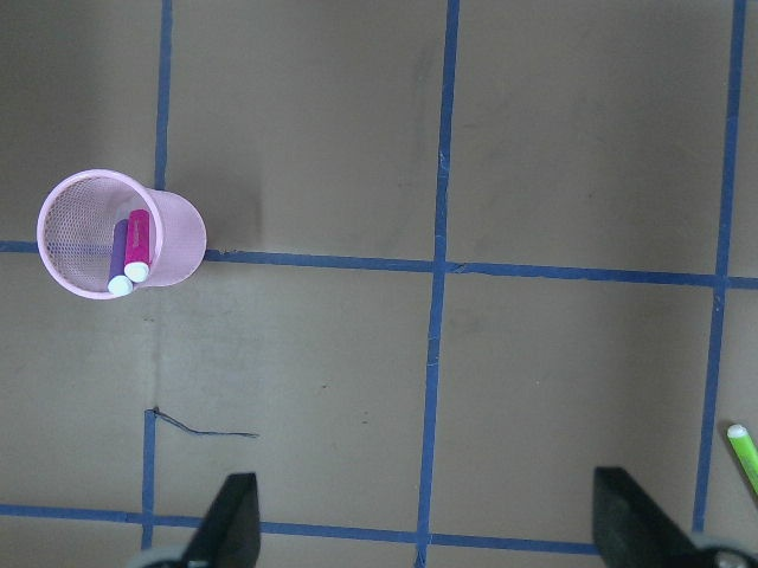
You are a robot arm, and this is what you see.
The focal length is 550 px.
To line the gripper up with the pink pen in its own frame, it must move 7.3 cm up.
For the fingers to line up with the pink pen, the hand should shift 18.9 cm left.
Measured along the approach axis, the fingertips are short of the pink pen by 24.3 cm.
